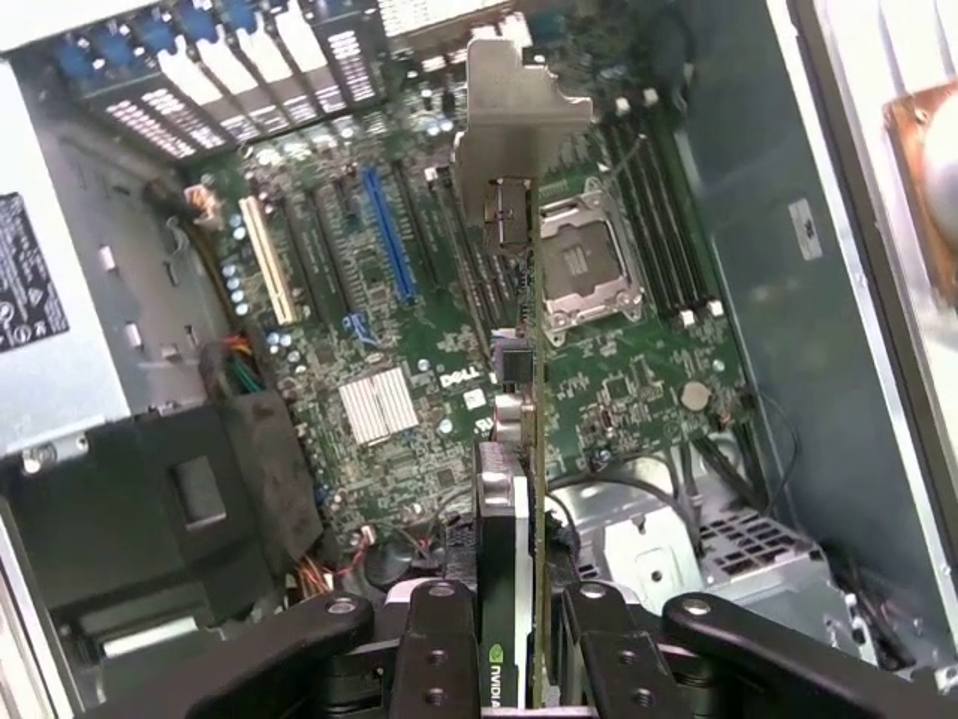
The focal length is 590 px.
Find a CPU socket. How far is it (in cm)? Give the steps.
Location: (590, 268)
Opposite edges: (560, 202), (597, 318)
Span in the image = √((597 − 560)² + (318 − 202)²) = 122 px
True span ≈ 8.2 cm
Depth = focal length × true span / span in the image = 590 × 8.2 / 122 = 39.7 cm
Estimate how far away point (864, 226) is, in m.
0.26
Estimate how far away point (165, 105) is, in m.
0.32
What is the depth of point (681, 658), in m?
0.09
